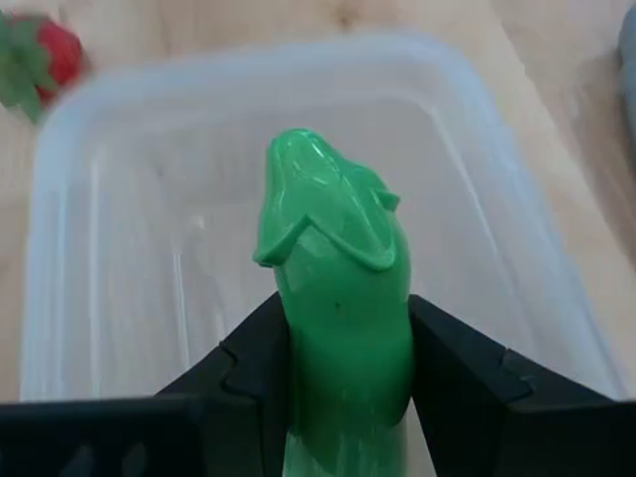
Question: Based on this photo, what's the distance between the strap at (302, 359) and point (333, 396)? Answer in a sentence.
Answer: There isn't a strap in this view.

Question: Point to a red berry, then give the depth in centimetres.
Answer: (41, 56), 16.6 centimetres

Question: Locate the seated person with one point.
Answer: I don't see the seated person anywhere in the frame.

